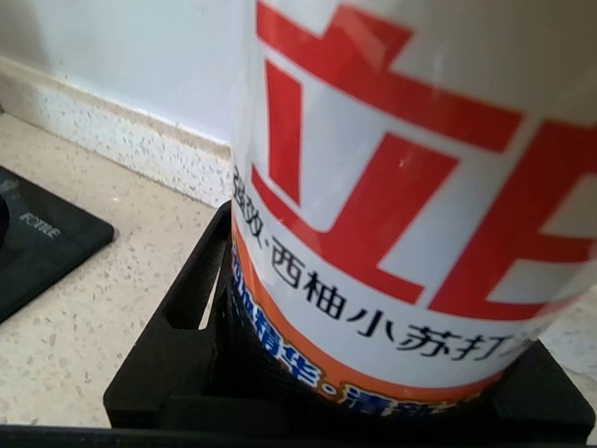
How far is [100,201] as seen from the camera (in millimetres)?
261

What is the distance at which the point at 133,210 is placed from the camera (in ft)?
0.85

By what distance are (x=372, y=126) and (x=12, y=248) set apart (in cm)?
24.0

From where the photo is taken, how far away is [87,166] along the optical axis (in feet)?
0.95

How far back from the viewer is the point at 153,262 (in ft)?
0.74

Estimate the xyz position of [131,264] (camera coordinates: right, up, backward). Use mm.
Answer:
(-94, -23, -224)

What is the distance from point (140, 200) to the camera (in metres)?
0.27

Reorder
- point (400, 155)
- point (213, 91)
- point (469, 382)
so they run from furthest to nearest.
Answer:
1. point (213, 91)
2. point (469, 382)
3. point (400, 155)

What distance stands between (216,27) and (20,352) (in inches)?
7.67

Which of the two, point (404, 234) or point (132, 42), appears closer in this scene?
point (404, 234)

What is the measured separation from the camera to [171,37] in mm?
239

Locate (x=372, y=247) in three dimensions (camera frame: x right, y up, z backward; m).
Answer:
(0.009, -0.003, -0.050)

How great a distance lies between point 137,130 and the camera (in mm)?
265

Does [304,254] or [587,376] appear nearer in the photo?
[304,254]

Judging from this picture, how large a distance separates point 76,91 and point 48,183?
7.0cm

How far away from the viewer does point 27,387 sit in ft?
0.54

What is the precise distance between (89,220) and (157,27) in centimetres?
12.2

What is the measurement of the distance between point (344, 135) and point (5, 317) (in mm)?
209

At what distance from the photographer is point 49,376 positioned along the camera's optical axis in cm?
17.0

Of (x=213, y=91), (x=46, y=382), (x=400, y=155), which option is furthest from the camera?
(x=213, y=91)

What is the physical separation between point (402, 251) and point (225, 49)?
0.715 ft

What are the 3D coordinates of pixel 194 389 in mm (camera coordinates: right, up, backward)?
(-18, -29, -69)

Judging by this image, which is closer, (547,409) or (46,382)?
(547,409)
